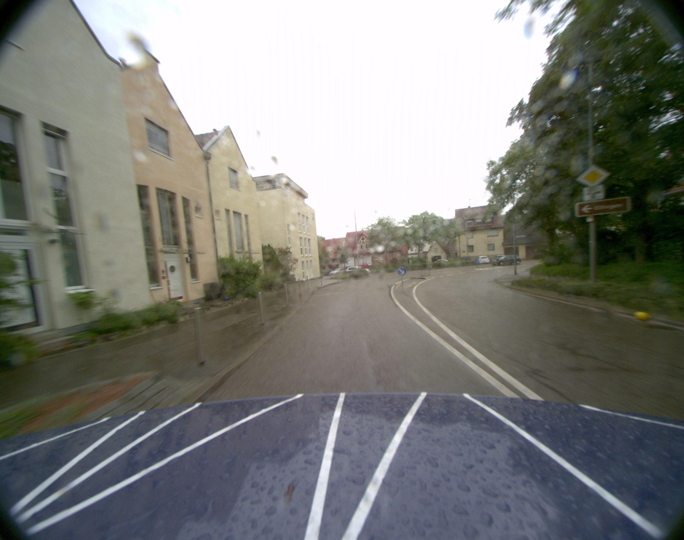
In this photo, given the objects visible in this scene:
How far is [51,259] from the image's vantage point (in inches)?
221

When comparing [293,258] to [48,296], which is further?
[293,258]

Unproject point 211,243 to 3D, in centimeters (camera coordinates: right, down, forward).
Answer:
(-697, -154, 1273)

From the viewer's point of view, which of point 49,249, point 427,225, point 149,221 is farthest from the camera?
point 427,225

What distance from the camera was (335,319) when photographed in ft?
25.7

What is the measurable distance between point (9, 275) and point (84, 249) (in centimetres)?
207

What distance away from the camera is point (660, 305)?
18.7 feet

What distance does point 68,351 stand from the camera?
537 centimetres

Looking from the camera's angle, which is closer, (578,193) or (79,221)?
(79,221)

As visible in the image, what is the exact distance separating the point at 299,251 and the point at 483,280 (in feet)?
59.4

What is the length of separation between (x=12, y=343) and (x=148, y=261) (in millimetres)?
4930

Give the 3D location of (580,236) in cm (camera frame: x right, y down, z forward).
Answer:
(1269, -191, 1286)

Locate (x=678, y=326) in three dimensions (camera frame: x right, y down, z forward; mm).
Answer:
(6984, 1117, 5007)

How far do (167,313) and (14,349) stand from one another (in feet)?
11.0

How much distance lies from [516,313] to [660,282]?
18.9 ft

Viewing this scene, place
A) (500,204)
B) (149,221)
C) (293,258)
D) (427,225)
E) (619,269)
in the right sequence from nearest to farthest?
(149,221)
(619,269)
(500,204)
(293,258)
(427,225)

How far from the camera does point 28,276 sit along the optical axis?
536 cm

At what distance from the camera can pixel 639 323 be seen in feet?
18.2

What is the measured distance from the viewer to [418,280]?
2270cm

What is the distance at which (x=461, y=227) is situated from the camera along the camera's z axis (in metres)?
42.7

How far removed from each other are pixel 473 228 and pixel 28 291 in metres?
56.6

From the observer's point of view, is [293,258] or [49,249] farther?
[293,258]

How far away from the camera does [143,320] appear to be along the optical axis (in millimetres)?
7016
